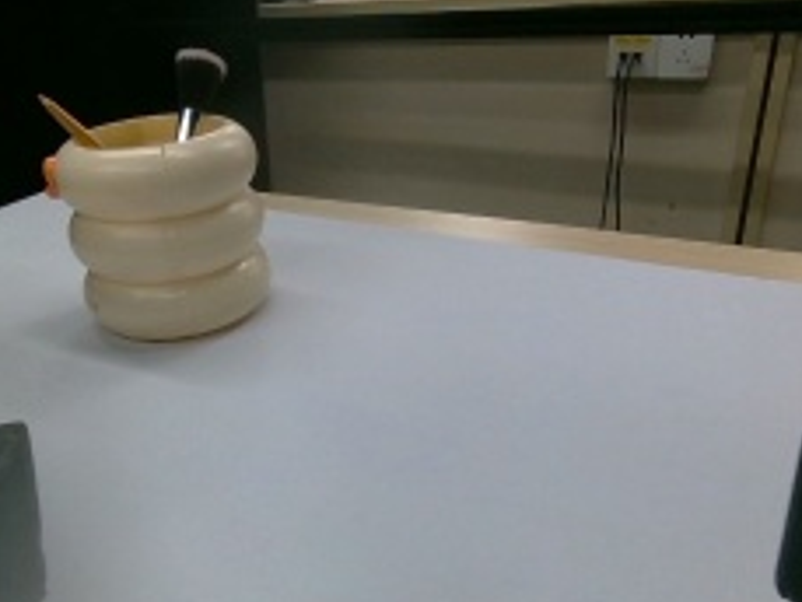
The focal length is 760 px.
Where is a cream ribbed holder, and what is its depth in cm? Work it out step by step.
Pixel: (162, 197)
Edge pixels: (71, 238), (262, 215)
Size in pixels = √((262 − 71)² + (238 − 215)²) = 192 px
Actual size ≈ 9.7 cm
Depth = focal length × actual size ÷ size in pixels = 760 × 9.7 ÷ 192 = 38.4 cm
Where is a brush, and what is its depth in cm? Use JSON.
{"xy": [197, 61], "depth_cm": 40.3}
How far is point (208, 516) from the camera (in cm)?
27.2
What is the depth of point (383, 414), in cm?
32.1
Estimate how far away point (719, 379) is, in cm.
32.1
